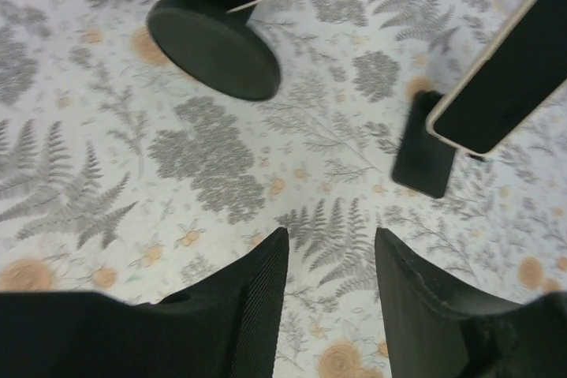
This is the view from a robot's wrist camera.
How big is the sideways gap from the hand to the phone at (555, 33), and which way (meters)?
Right: 0.166 meters
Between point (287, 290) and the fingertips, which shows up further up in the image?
The fingertips
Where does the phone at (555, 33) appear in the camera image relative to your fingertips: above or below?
Above
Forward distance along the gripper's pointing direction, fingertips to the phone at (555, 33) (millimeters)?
Approx. 171 millimeters
